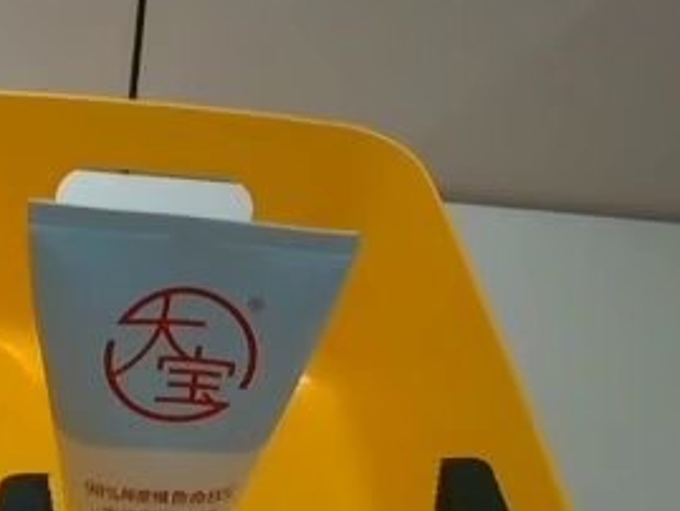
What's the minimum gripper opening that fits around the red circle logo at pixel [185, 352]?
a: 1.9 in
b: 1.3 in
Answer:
b: 1.3 in
